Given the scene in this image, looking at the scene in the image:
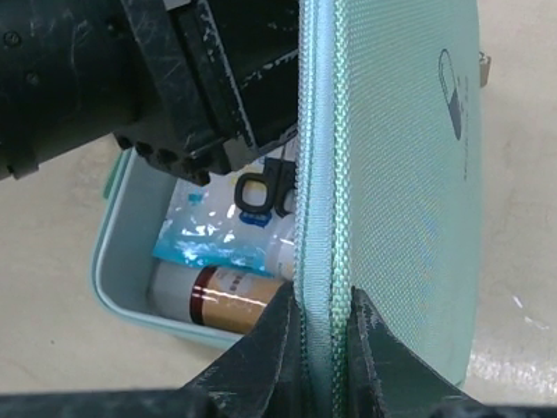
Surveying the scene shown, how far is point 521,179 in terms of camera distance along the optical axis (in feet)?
1.323

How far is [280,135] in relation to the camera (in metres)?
0.189

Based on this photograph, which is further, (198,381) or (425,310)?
(425,310)

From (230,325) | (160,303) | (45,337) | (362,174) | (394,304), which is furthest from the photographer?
(45,337)

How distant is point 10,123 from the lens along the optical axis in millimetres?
143

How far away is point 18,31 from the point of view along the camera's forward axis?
0.458 feet

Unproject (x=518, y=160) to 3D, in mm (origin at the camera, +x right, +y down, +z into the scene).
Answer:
(185, -37, 409)

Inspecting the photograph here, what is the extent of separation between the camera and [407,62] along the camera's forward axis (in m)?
0.171

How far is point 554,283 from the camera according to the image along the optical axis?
37.1cm

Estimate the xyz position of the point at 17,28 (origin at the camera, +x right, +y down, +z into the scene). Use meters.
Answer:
(-0.063, -0.043, 0.140)

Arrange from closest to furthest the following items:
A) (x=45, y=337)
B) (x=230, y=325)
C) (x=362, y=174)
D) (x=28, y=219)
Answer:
(x=362, y=174) → (x=230, y=325) → (x=45, y=337) → (x=28, y=219)

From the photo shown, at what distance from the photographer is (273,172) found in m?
0.423

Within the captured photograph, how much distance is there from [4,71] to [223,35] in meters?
0.062

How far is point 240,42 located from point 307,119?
0.066 metres

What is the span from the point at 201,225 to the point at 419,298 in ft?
0.879

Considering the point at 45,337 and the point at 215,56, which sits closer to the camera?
the point at 215,56

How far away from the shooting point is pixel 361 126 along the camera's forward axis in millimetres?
137

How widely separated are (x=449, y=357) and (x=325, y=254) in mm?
109

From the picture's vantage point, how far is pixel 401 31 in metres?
0.167

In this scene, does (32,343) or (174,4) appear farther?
(32,343)

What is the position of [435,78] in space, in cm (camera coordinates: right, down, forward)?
(5.6, -4.7, 19.5)

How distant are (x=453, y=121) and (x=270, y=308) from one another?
126 millimetres

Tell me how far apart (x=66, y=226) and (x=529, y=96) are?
39.8cm
